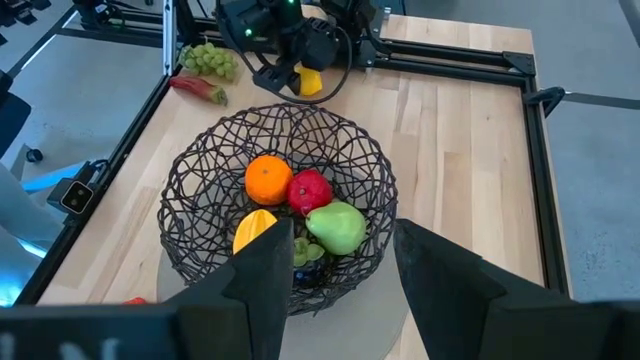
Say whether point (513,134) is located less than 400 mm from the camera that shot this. nope
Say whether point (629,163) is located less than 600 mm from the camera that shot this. nope
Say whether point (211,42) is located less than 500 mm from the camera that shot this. nope
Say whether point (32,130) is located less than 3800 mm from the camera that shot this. yep
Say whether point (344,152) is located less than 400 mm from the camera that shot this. nope
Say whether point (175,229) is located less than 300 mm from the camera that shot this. nope
